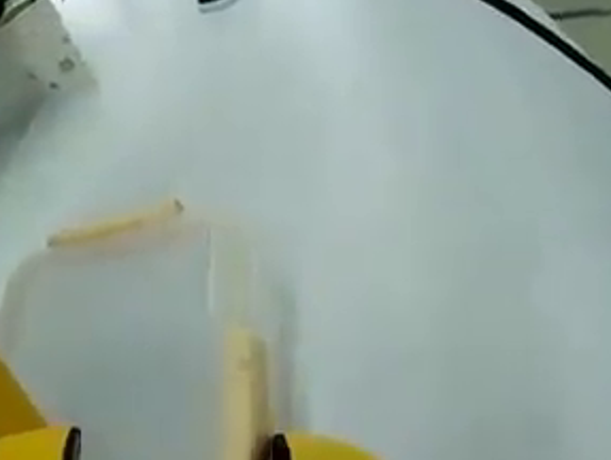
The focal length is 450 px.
### Determine the additional camera distance of point [518, 24] over point [543, 252]. Roughly is fine.
approximately 0.11 m

### Determine the additional camera distance of point [392, 15] over point [503, 199]. Roughly is fine.
approximately 0.13 m

### Determine the additional camera distance of point [475, 43] over point [292, 290]. Roughly is fine.
approximately 0.08 m

### How far from point [392, 15] is the round white table at [463, 231]? Roughly is fine.
approximately 0.22 m

### I want to know how far the round white table at [463, 231] is from the camera. Roughly is fine.
approximately 0.21 m

